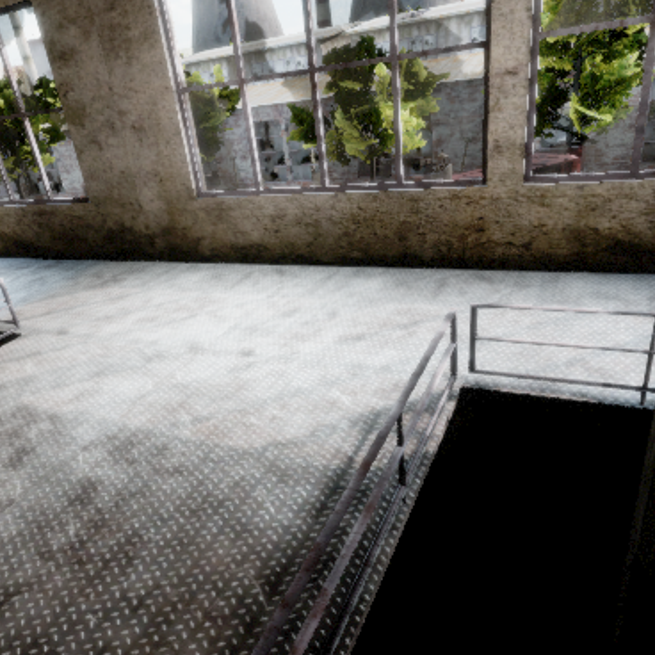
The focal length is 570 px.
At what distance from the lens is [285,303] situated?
639 cm

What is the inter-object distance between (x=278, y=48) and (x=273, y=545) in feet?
178

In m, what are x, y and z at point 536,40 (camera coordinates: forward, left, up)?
(5.61, -1.88, 2.60)

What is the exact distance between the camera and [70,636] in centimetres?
265

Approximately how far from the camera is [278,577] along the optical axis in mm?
2905

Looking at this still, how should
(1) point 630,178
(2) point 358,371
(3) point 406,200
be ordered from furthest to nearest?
(3) point 406,200 → (1) point 630,178 → (2) point 358,371

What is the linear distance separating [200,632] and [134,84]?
6.83 metres

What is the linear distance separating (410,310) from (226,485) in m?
2.92

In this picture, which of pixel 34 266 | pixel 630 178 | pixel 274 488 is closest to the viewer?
pixel 274 488

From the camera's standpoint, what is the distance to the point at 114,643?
260 centimetres

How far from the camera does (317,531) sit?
319cm

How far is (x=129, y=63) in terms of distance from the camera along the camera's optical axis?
23.7 feet

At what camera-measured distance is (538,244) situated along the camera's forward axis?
20.6ft

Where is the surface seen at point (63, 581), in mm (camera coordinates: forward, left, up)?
(2981, 1487, -1426)

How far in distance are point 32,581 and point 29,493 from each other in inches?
34.1

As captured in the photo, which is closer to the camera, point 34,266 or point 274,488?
point 274,488

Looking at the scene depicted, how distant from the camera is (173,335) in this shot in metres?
5.91

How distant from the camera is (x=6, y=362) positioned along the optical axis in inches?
226

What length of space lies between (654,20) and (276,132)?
2042 inches

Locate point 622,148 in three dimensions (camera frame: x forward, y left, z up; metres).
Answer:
(24.80, -11.72, 7.10)

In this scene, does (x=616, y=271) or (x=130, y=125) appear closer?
(x=616, y=271)

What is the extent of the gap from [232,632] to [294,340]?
316cm

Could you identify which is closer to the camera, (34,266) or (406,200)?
(406,200)
